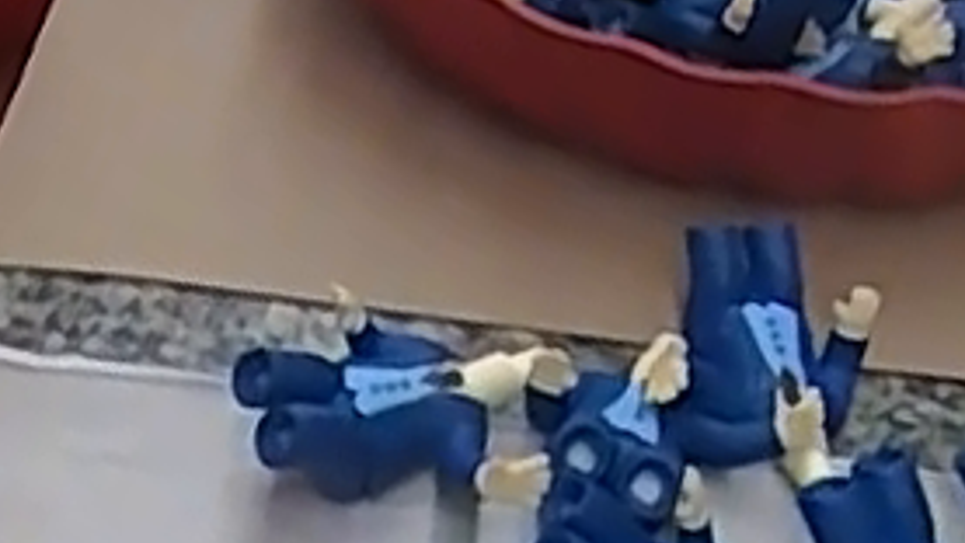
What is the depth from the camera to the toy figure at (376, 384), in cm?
35.1
